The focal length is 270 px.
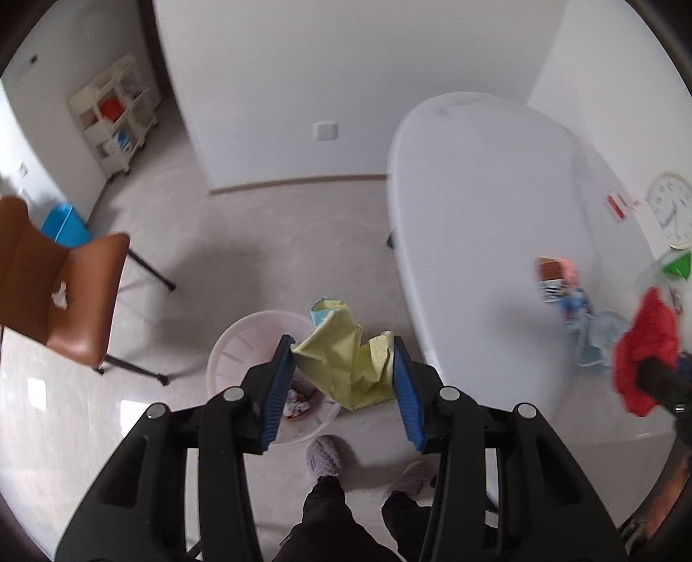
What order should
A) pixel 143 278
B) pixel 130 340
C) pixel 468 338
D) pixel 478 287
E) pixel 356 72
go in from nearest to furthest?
pixel 468 338 < pixel 478 287 < pixel 356 72 < pixel 130 340 < pixel 143 278

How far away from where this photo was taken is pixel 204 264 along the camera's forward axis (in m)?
1.126

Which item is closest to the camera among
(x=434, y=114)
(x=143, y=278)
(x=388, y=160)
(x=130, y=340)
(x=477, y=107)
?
(x=434, y=114)

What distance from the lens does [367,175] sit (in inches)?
54.95

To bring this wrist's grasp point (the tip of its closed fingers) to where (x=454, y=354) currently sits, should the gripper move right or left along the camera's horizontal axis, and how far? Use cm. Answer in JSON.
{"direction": "right", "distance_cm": 11.6}

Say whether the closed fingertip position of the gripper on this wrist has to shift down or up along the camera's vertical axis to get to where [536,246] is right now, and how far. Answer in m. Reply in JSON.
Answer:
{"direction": "up", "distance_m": 0.086}

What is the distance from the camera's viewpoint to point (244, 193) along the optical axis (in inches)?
52.24

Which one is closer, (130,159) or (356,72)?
(356,72)

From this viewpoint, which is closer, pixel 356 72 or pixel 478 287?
pixel 478 287

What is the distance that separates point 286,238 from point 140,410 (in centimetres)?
105.5

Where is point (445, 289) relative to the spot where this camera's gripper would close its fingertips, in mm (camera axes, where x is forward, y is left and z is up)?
(150, -116, 24)

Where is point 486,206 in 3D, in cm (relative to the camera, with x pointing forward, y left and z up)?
(34.6, -21.8, 11.0)

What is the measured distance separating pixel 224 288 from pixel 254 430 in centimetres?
112.6

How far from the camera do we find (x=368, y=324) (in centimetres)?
104.6

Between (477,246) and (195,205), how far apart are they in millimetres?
1438

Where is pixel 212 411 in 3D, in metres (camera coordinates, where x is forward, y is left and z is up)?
(0.062, 0.037, -0.038)

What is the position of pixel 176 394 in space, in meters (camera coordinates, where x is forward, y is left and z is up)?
(0.858, 0.672, -0.465)

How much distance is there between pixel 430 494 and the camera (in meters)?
0.720

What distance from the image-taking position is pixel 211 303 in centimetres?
104.5

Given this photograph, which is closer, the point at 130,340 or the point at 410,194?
the point at 410,194

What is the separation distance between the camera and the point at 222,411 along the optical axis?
0.063 metres

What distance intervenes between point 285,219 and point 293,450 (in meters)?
1.021

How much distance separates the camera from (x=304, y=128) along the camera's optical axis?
1.062 m

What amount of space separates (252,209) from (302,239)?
0.334 m

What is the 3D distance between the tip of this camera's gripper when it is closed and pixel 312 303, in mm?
952

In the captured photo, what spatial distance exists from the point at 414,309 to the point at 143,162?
87.43 inches

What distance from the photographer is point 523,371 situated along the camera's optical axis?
9.42 inches
